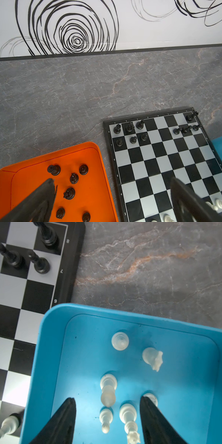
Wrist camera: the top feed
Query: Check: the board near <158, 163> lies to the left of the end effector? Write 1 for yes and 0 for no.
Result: 0
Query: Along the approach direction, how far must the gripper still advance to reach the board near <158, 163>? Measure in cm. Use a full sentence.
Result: Measured along the approach axis, the fingertips are short of the board near <158, 163> by 15 cm.
